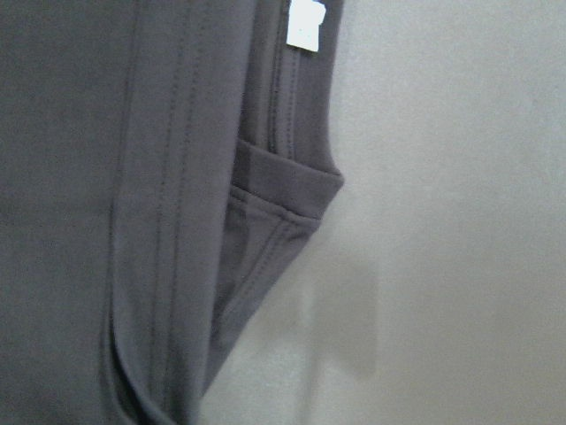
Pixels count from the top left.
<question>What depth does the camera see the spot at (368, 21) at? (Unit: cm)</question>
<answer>16.3 cm</answer>
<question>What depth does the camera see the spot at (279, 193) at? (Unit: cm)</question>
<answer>15.4 cm</answer>
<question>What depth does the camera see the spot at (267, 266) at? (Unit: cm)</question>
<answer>15.6 cm</answer>
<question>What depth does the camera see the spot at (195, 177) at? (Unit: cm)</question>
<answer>14.4 cm</answer>
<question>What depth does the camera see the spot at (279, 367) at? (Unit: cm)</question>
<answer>16.4 cm</answer>
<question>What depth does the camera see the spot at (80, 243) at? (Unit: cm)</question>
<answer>14.1 cm</answer>
